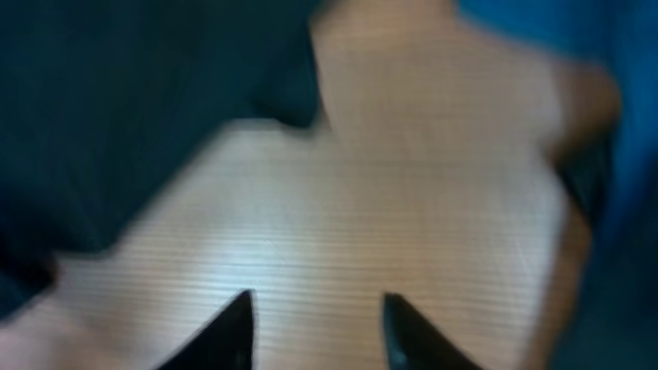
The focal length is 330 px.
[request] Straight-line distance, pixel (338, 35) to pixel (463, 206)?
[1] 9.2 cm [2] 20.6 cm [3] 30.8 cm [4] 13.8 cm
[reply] [4] 13.8 cm
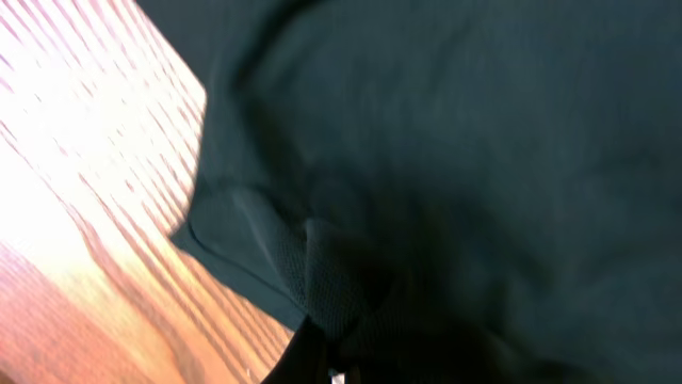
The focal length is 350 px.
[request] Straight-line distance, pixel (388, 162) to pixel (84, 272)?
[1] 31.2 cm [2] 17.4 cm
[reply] [2] 17.4 cm
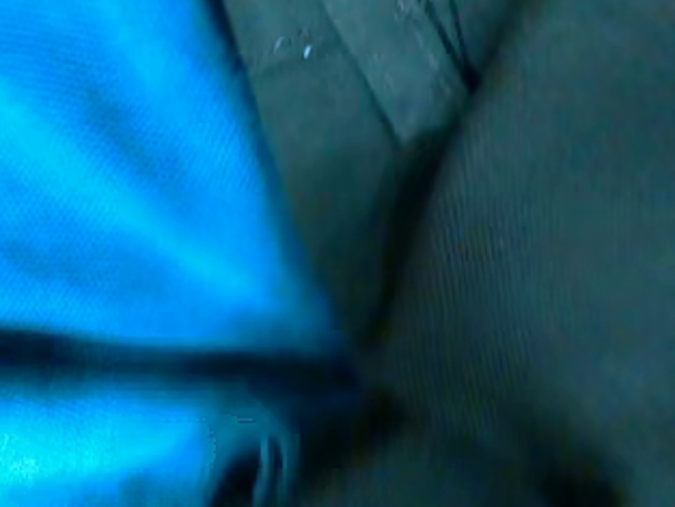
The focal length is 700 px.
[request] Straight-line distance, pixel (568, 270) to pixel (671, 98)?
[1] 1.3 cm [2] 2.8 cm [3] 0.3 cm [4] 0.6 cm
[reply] [2] 2.8 cm
